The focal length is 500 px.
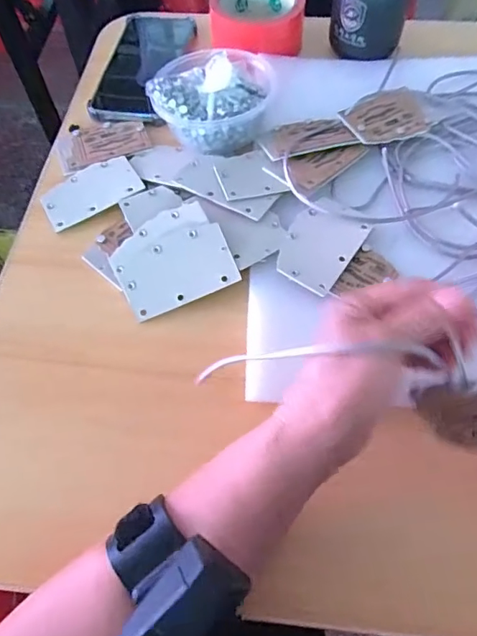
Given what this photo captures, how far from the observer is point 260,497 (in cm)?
24.9

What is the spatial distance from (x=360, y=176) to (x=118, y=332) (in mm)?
238

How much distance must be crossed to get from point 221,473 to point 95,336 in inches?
6.44

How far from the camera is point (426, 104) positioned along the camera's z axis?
0.454 meters

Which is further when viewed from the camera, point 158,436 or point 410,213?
point 410,213

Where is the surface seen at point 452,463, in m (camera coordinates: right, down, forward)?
(0.131, 0.089, 0.303)

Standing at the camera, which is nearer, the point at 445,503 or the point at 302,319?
the point at 445,503

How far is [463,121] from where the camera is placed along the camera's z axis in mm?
446

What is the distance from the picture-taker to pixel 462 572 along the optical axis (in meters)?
0.285

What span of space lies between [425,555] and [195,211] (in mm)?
287

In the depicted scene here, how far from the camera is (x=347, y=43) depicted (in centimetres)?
50.2

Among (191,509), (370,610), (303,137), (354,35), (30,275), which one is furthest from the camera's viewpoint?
(354,35)

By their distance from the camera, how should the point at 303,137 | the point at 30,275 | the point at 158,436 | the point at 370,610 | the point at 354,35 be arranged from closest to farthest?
the point at 370,610, the point at 158,436, the point at 30,275, the point at 303,137, the point at 354,35

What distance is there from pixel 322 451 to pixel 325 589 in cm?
10.1

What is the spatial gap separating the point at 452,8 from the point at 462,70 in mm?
616

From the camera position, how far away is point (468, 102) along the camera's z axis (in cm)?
46.0

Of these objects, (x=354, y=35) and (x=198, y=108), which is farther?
(x=354, y=35)

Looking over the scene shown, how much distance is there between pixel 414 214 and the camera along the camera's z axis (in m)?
0.401

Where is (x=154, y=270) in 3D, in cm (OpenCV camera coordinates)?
(-6.4, -3.6, 38.2)

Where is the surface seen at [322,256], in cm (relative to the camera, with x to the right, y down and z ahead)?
(6.4, -4.7, 37.9)

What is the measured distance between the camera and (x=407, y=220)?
0.398 meters

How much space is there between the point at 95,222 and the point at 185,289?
0.110 meters

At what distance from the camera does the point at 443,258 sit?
15.08 inches
